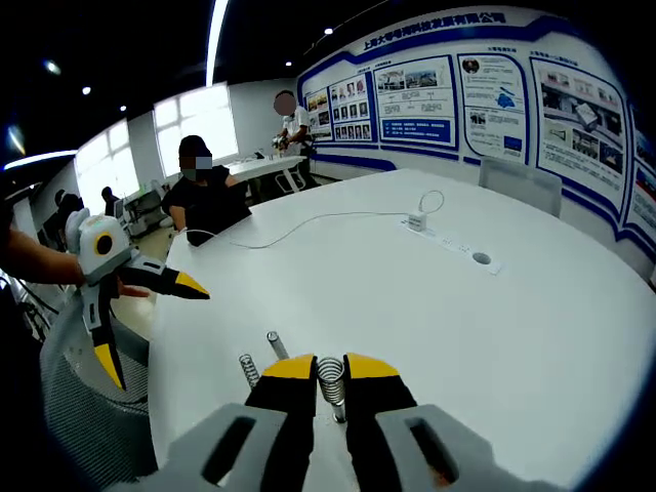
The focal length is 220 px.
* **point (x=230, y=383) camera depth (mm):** 200
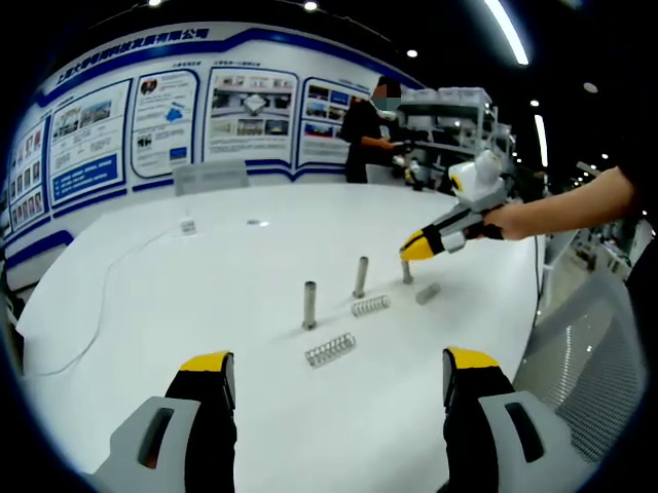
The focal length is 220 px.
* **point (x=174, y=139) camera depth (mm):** 1398
